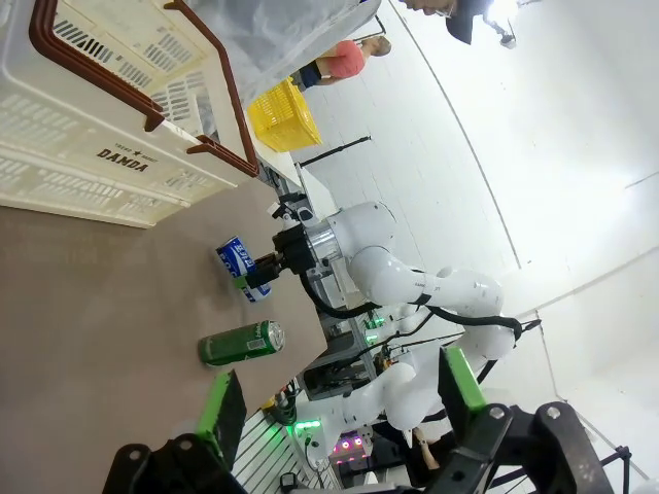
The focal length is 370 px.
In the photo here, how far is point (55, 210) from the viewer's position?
1.141ft

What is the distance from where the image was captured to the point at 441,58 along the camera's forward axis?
4.192 metres

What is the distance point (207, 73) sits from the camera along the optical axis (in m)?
0.522

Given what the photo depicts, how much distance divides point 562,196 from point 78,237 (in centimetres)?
467.6

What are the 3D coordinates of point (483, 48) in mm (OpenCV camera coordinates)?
(1949, -2601, 3995)

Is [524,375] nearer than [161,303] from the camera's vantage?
No

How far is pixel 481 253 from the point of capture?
13.867 feet

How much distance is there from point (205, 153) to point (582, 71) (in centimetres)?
510.2

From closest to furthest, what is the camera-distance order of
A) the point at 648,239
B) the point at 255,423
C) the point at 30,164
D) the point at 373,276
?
the point at 30,164 < the point at 373,276 < the point at 255,423 < the point at 648,239

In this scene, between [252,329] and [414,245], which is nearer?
[252,329]

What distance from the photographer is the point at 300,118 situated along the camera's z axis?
1320 millimetres

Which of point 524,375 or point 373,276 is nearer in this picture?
point 373,276

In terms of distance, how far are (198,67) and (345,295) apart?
2.298 m

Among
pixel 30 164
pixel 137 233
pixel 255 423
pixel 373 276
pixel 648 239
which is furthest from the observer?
pixel 648 239

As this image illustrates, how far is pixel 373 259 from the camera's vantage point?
700mm

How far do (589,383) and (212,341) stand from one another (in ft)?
15.691

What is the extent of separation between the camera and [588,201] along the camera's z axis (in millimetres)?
3727

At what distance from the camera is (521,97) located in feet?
12.807

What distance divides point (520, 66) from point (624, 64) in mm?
1576

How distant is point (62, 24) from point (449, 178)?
440.1cm

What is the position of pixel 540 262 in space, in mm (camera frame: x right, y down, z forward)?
(2498, 120, 3980)

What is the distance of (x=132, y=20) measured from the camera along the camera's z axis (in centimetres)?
39.1

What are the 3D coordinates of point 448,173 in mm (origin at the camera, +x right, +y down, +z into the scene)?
(1428, -963, 4308)
